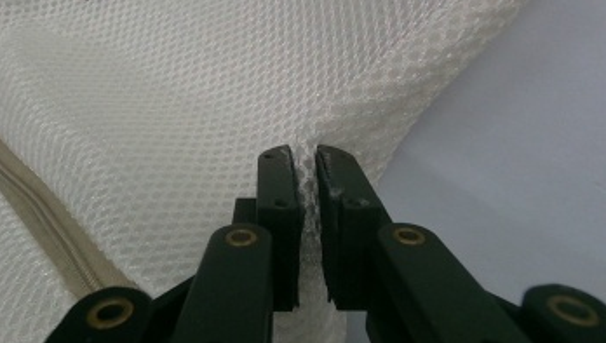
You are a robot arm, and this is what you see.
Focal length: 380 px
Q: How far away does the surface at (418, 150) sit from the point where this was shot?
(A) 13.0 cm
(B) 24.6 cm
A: A
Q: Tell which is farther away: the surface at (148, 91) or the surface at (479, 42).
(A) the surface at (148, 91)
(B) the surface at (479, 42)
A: A
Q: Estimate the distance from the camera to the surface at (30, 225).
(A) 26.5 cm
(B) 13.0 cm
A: B
